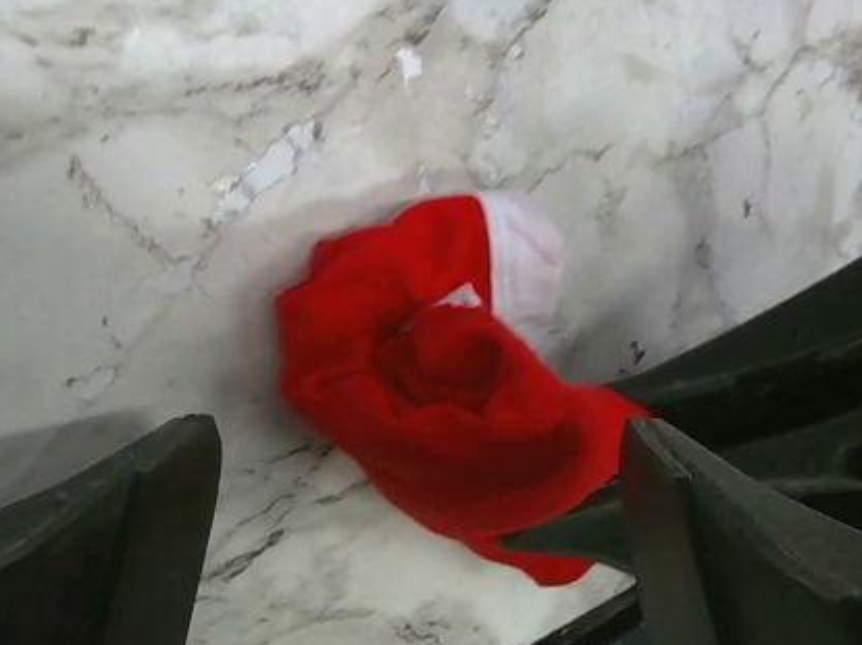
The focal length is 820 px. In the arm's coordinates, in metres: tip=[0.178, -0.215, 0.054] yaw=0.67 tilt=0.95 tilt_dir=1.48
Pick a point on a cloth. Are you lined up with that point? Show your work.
Cloth: pixel (409, 360)
Where the gripper would land if lowered vertically: (329, 403)
Error right in the picture ~ 0.018 m
Error up in the picture ~ 0.006 m
Picture right, in the arm's axes = (cos(yaw), sin(yaw)) = (cos(0.67), sin(0.67)) = (0.784, 0.621)
Picture up, in the arm's axes = (-sin(yaw), cos(yaw)) = (-0.621, 0.784)
Move = error right * picture right + error up * picture up = 0.018 * (0.784, 0.621) + 0.006 * (-0.621, 0.784) = (0.010, 0.016) m
Goal = tip + move = (0.178, -0.215) + (0.010, 0.016) = (0.188, -0.199) m
Length of the move = sqrt(0.010**2 + 0.016**2) = 0.019 m
Lined up (within 0.02 m)? 0.019 < 0.02, so yes
